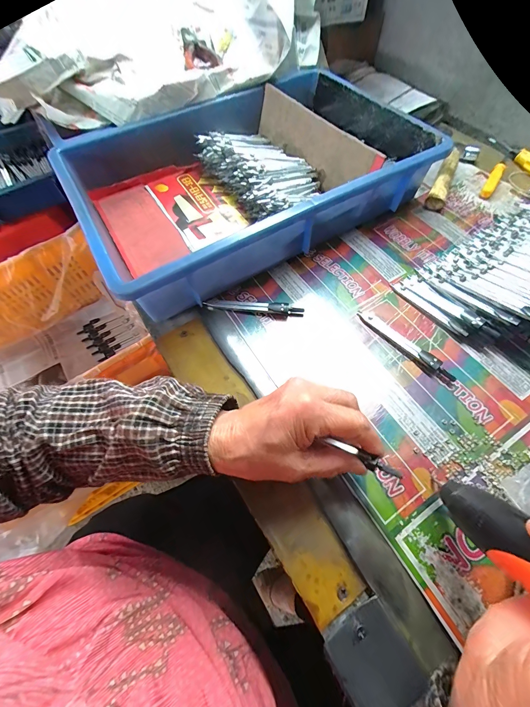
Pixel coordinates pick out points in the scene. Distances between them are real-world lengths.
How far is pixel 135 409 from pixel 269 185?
0.33 metres

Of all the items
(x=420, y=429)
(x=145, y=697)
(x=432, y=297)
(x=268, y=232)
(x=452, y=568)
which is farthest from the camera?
(x=432, y=297)

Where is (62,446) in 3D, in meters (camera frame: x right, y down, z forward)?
(-0.157, 0.072, 0.222)

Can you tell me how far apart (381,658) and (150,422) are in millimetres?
224

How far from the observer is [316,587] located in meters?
0.22

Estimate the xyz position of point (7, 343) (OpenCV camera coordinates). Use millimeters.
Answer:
(-569, -23, 635)

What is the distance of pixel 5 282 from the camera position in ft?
1.84

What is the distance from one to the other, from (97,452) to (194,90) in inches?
18.50

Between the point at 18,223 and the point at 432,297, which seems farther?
the point at 18,223

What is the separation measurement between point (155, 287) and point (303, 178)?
0.27 meters

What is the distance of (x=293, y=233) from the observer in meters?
0.33

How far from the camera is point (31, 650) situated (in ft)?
0.56

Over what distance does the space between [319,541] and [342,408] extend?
114mm

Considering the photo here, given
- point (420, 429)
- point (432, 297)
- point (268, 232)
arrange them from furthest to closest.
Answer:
point (432, 297) > point (268, 232) > point (420, 429)

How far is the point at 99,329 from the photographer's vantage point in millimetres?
712

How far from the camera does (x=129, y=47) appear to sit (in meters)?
0.42

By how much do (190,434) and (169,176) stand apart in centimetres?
41.6

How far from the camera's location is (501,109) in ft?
1.46

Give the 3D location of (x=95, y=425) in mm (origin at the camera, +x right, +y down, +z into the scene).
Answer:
(-134, 57, 227)

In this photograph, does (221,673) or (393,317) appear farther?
(393,317)

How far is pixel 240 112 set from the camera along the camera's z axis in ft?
1.44

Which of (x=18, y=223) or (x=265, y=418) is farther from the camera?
(x=18, y=223)

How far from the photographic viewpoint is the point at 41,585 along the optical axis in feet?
0.66
